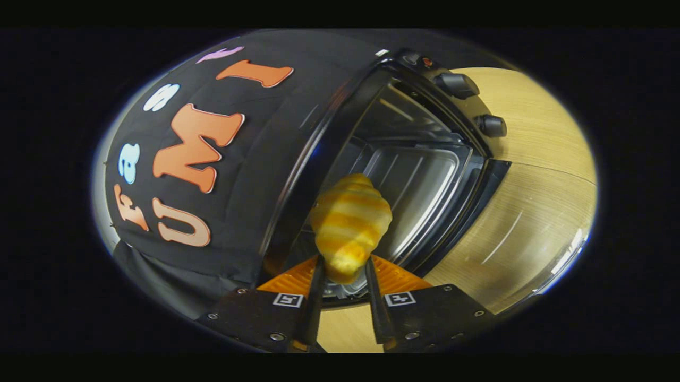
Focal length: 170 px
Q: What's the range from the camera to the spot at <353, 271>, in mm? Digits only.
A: 124
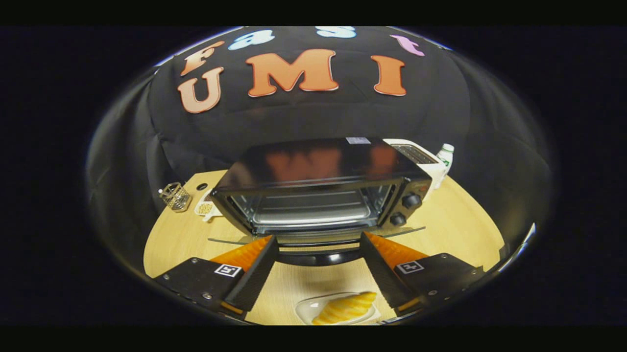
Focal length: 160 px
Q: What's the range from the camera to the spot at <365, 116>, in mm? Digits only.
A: 584
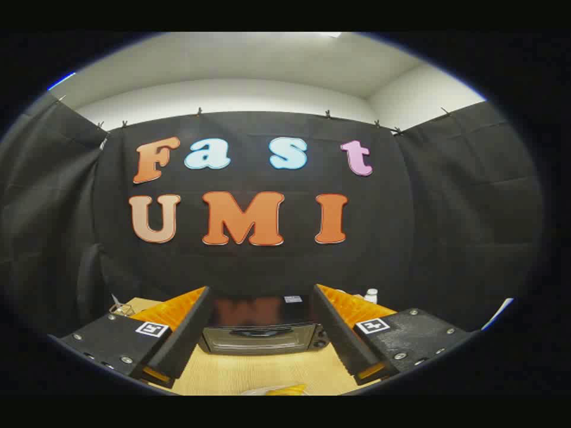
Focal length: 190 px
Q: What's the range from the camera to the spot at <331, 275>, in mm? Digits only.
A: 851
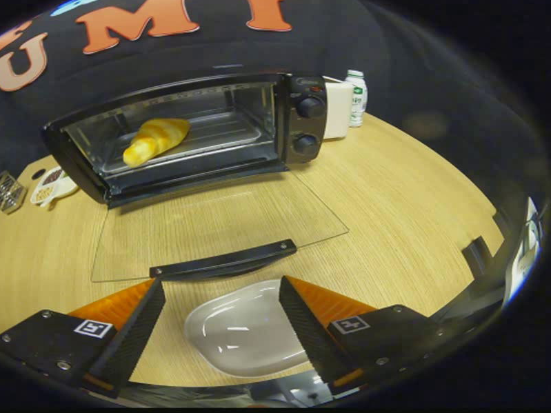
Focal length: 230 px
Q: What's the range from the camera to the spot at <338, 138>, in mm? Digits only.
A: 488
